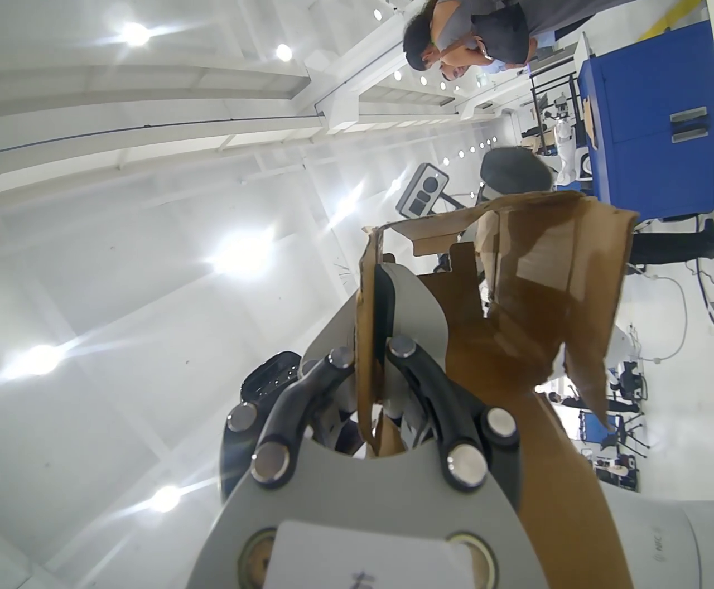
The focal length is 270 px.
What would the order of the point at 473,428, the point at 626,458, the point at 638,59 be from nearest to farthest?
the point at 473,428 → the point at 638,59 → the point at 626,458

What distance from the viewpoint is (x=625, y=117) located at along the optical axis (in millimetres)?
897

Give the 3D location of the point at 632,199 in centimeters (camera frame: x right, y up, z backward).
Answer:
(94.0, 27.9, -95.6)

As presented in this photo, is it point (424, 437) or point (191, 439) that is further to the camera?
point (191, 439)

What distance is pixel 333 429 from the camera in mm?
85

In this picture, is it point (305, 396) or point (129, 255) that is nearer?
point (305, 396)

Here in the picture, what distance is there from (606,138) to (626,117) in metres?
0.083

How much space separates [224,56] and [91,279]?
130.24 inches

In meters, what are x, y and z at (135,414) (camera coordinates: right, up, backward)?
(-2.802, -1.621, -2.826)

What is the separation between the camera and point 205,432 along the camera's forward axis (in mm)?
3193

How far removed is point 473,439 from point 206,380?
162.08 inches

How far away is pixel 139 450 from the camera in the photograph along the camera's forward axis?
279.2 cm

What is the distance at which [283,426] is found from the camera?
6.5 cm

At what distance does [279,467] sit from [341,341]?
0.047m

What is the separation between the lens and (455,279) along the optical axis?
188mm

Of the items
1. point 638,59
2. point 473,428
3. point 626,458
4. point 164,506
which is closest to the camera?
point 473,428

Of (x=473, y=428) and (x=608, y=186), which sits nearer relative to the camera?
(x=473, y=428)

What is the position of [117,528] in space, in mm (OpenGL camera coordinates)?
(-2952, -2884, -2510)

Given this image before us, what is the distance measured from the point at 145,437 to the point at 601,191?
15.291 ft

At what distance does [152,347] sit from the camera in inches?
118.48

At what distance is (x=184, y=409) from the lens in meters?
3.114

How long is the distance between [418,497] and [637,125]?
1350 mm

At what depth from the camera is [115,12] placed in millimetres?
2461
